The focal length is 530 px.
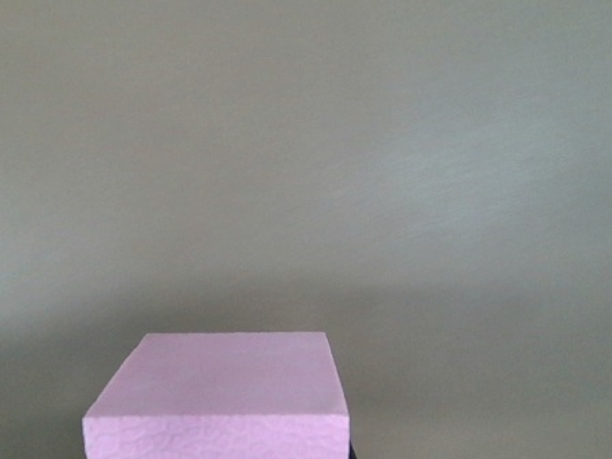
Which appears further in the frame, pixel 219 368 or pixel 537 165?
pixel 537 165

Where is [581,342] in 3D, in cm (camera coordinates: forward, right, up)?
(26.8, 13.6, -5.6)

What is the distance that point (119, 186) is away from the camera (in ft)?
0.910

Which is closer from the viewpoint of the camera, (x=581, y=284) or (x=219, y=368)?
(x=219, y=368)

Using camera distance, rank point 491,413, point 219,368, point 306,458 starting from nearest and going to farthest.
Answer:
point 306,458 < point 219,368 < point 491,413

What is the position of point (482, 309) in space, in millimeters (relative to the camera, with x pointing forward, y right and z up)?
(270, 88, -40)

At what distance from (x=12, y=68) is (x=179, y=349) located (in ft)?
0.688

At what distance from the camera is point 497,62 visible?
0.275 metres

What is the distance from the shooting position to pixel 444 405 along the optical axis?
268 mm

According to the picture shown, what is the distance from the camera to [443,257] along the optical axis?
0.272 metres

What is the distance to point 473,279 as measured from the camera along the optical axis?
271 millimetres

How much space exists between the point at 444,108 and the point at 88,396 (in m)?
0.240

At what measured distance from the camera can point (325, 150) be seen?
0.275 metres

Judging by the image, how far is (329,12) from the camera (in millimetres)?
278

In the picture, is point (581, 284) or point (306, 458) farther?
point (581, 284)

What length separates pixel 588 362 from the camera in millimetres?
268

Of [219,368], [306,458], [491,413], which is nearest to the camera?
[306,458]

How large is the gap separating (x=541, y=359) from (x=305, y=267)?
127 mm

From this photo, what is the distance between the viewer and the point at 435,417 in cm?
26.8

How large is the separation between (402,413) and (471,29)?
0.196 metres

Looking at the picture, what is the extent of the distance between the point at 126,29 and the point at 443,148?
6.97 inches

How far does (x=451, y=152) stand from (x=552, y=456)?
0.161m

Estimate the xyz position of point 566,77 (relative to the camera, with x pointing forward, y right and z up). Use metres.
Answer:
(0.274, 0.127, 0.074)
